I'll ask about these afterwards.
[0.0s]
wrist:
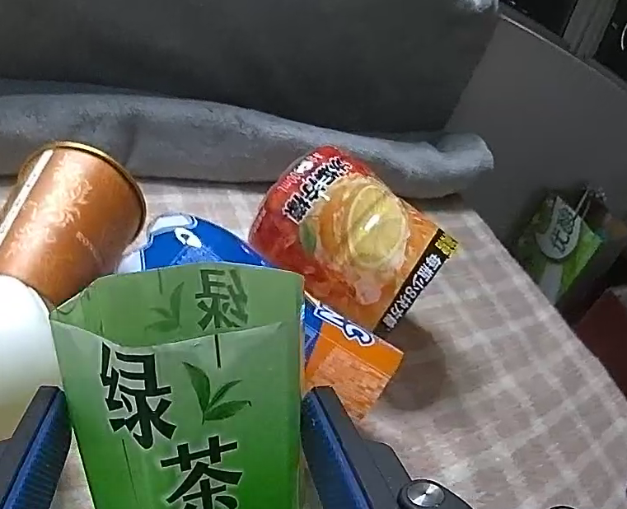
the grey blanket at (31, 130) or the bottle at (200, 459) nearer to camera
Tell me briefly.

The bottle is closest.

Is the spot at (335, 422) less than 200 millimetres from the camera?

Yes

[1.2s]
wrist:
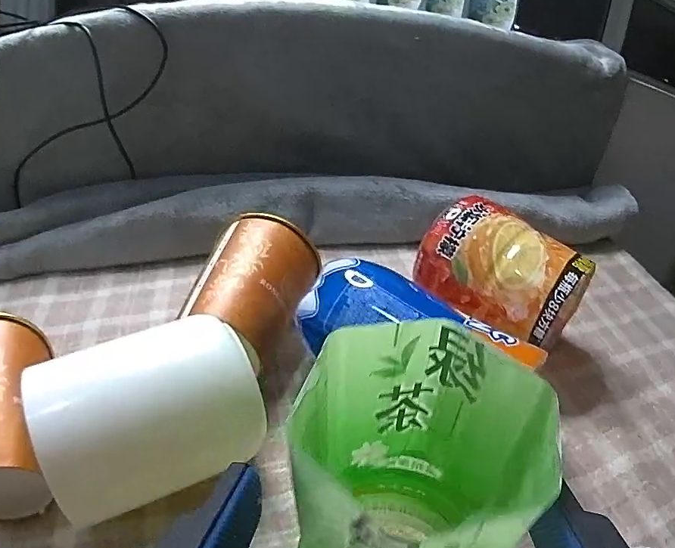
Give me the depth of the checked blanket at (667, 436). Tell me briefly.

Looks like 228 millimetres.

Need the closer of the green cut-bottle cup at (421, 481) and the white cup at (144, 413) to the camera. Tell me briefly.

The green cut-bottle cup is closer to the camera.

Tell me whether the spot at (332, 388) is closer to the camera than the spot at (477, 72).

Yes

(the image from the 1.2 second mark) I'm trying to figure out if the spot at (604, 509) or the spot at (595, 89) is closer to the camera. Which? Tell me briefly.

The nearer one is the spot at (604, 509).

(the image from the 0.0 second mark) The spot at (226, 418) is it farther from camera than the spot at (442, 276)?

No

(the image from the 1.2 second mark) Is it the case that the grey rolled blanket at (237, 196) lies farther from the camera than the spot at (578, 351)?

Yes

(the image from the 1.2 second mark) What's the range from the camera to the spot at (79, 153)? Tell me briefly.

Roughly 337 millimetres from the viewpoint.

